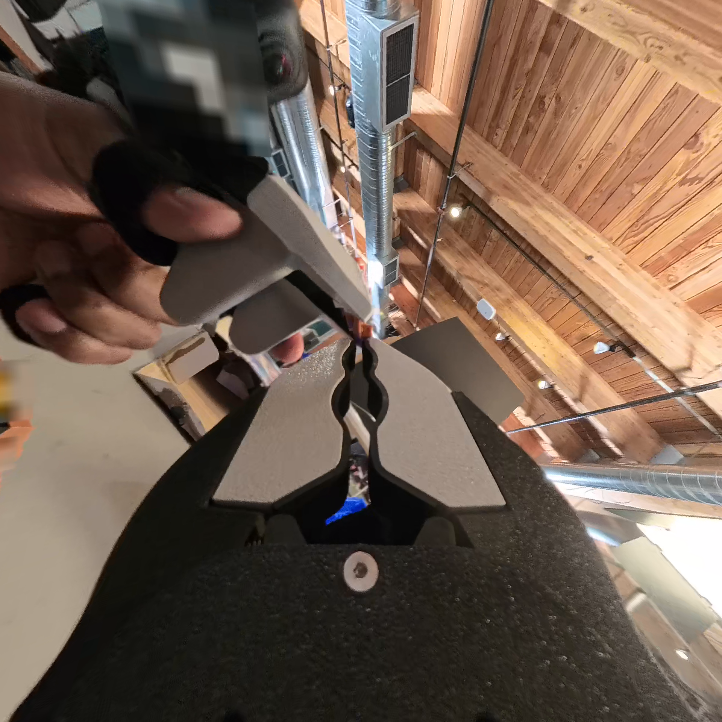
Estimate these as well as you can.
Report the depth value at the wooden ceiling at (x=586, y=129). Roughly is fine. Don't use digits.
Answer: Eighty-four inches.
Can you tell me which is farther away, the spot at (x=599, y=131) or the spot at (x=75, y=309)?
Answer: The spot at (x=599, y=131).
How far is the spot at (x=645, y=407) from me, looking through this camera? Roughly is fine. Don't use digits.
Answer: One hundred twenty-one inches.
Given the spot at (x=389, y=79) and the spot at (x=423, y=458), return the one farther from the camera.
Answer: The spot at (x=389, y=79).
Distance of the spot at (x=331, y=379) from the lens? Roughly is fine. Don't use digits.
Answer: Four inches.
